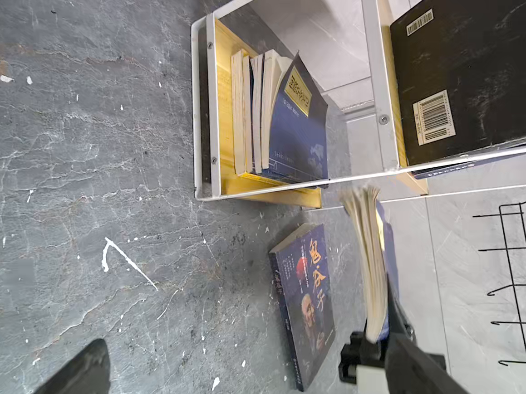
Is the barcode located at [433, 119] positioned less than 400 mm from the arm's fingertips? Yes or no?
yes
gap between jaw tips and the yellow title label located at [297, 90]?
33.6 cm
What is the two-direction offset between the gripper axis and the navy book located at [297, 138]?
right 6.7 cm; down 4.1 cm
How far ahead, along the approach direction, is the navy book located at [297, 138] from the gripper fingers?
32.0 cm
